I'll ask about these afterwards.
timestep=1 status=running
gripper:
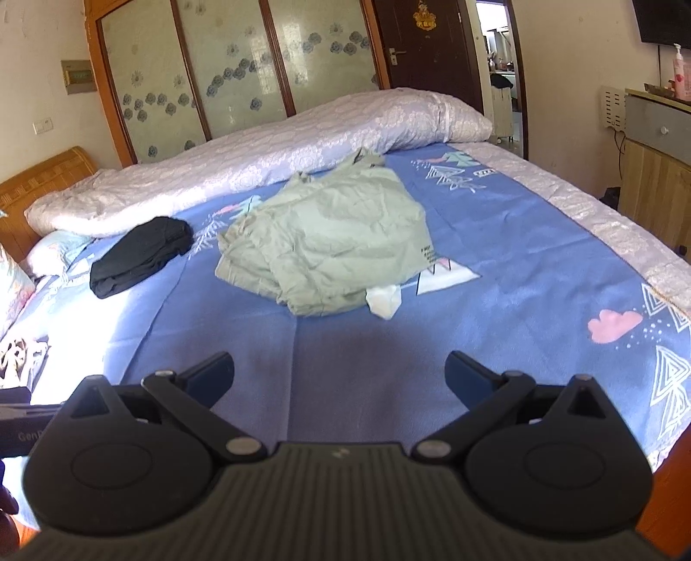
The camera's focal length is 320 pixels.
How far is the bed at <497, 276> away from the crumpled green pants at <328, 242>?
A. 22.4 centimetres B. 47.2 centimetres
A. 22.4 centimetres
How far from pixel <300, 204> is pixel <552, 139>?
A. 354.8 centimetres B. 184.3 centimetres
B. 184.3 centimetres
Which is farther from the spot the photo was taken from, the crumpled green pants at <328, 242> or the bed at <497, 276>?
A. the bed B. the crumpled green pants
B. the crumpled green pants
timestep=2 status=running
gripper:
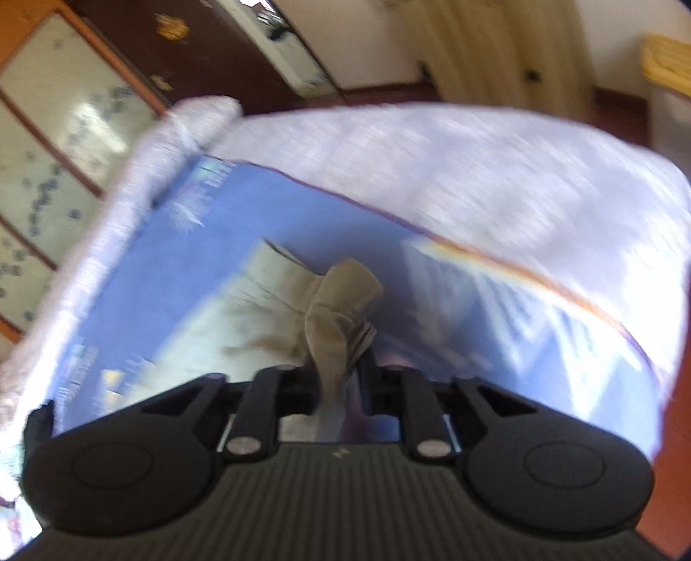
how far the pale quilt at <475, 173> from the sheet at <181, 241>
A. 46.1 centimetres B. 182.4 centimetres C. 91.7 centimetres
A. 46.1 centimetres
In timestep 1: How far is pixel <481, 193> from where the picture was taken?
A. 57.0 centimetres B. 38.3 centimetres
A. 57.0 centimetres
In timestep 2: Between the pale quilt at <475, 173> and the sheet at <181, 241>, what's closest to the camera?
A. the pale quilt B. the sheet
A. the pale quilt
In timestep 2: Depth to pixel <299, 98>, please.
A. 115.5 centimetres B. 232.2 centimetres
B. 232.2 centimetres
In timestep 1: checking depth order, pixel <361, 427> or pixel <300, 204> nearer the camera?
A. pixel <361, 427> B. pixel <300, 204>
A. pixel <361, 427>
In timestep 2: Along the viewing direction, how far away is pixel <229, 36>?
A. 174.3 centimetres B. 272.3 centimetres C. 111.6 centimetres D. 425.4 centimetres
A. 174.3 centimetres
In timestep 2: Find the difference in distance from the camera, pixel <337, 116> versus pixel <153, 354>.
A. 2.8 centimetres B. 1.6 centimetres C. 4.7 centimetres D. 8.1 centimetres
D. 8.1 centimetres
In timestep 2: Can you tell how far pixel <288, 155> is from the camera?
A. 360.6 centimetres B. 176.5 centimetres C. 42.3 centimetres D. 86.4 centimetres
C. 42.3 centimetres
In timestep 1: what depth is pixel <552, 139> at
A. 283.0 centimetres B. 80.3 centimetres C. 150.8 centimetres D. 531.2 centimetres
C. 150.8 centimetres
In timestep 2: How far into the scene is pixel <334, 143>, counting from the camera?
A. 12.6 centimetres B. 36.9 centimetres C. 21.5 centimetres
B. 36.9 centimetres
